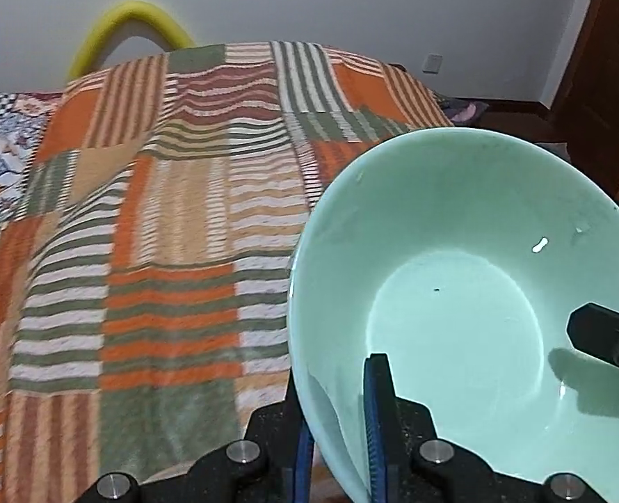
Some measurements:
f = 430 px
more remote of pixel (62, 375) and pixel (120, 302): pixel (120, 302)
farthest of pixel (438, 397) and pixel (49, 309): pixel (49, 309)
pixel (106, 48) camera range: 123.0 centimetres
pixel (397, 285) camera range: 15.4 centimetres
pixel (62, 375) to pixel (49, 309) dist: 7.1 centimetres
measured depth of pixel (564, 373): 14.4 centimetres
